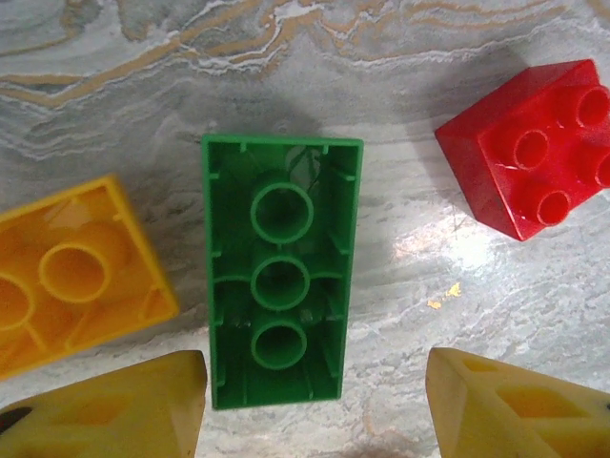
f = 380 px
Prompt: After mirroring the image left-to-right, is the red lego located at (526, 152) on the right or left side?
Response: left

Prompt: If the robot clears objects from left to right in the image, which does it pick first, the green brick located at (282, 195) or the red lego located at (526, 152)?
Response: the green brick

